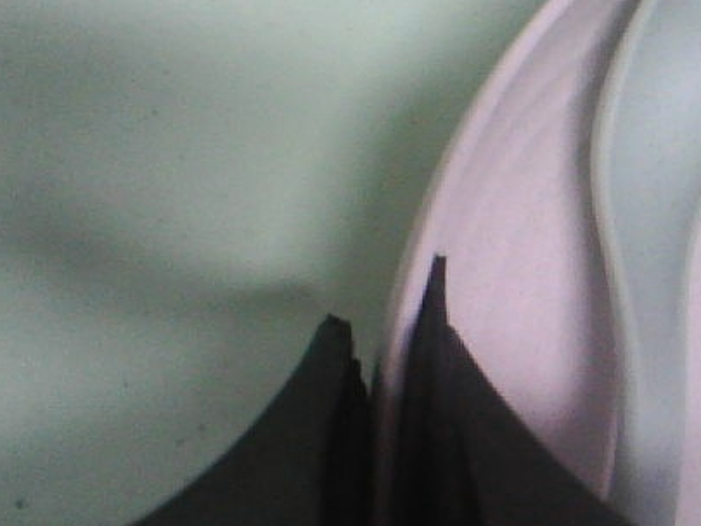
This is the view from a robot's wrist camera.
**What's the distance to the spot at [553, 211] from the camera position?**
16.4 centimetres

**What's the distance to the spot at [591, 424] from the camera position?**
16.5 centimetres

**What's the distance to the spot at [393, 279] from the camera position?**
15.0 centimetres

**What's the distance to the spot at [253, 80] from the camera position?**
14.1 centimetres

**What's the distance to the spot at [25, 256] from the camera position?**
12.5 centimetres

